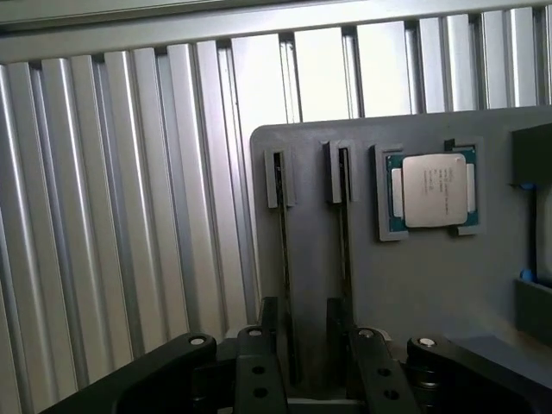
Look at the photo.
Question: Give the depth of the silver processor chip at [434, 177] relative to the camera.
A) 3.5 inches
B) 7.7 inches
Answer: B

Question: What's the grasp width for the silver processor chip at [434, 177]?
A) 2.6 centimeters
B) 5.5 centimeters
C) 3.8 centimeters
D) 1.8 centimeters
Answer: C

